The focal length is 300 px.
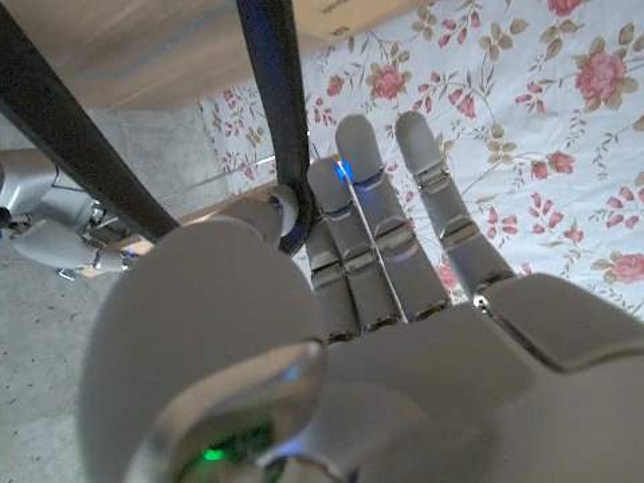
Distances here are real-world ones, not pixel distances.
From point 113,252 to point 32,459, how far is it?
1.883 feet

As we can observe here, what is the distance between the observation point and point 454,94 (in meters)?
0.53

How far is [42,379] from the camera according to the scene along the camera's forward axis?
2.182 ft

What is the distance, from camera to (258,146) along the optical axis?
0.83 metres

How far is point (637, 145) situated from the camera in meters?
0.40

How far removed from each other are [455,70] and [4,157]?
61.1 centimetres

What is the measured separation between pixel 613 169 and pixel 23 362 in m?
1.11

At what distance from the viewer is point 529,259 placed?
1.725ft

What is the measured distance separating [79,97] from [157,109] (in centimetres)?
21.3

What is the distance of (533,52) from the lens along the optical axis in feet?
1.47

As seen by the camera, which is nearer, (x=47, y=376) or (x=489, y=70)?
(x=489, y=70)

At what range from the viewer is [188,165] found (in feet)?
3.10

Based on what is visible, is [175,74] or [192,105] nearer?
[175,74]

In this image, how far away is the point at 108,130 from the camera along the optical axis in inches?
30.85

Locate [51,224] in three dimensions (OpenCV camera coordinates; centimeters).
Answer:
(-28.4, -1.6, 34.4)

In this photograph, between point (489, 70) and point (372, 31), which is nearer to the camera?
point (489, 70)

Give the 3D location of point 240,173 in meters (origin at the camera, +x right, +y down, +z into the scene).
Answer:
(-0.231, -0.180, 0.899)
